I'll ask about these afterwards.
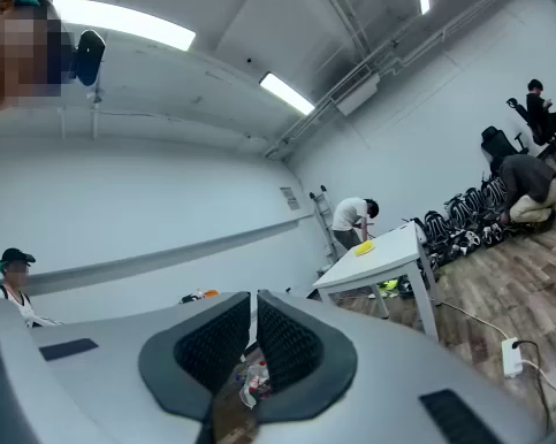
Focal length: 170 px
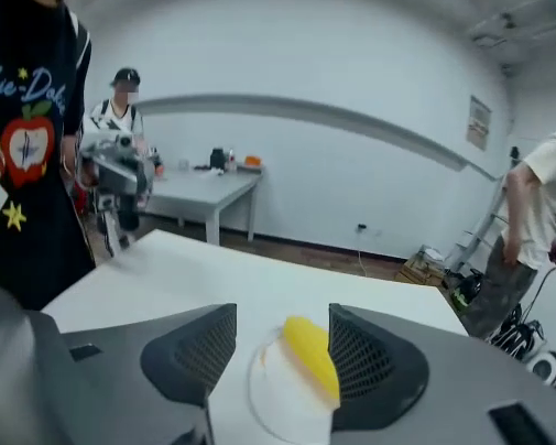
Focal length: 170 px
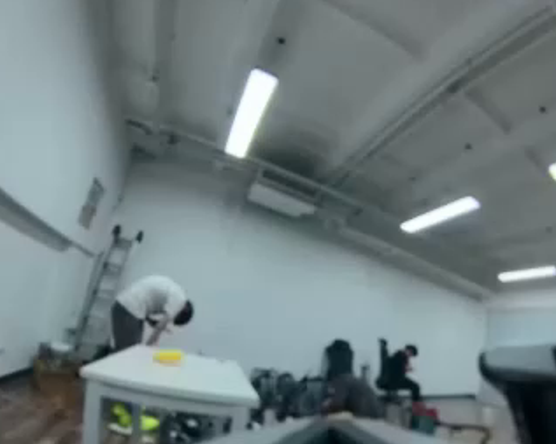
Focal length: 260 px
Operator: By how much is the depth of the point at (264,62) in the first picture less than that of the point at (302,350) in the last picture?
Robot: 2.03 metres
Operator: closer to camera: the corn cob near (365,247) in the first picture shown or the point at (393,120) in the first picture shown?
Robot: the corn cob near (365,247) in the first picture shown
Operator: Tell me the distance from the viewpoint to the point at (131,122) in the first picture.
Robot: roughly 1.55 metres
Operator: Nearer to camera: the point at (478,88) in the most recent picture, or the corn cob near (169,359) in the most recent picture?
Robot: the corn cob near (169,359) in the most recent picture
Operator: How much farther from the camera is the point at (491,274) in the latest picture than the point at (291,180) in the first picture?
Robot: 1.35 metres
